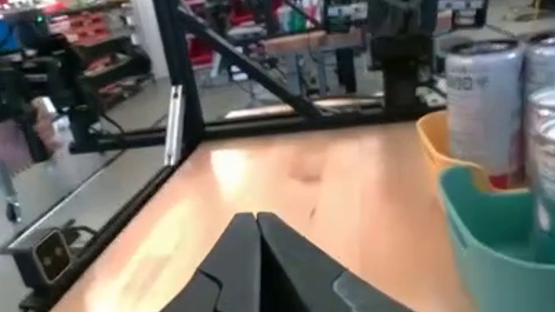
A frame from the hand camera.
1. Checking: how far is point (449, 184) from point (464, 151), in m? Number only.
0.064
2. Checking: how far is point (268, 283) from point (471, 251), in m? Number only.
0.233
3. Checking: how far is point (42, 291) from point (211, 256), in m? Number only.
0.416
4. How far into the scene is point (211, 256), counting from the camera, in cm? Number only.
8.1
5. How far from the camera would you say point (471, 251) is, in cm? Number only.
28.6
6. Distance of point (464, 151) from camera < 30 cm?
Nope
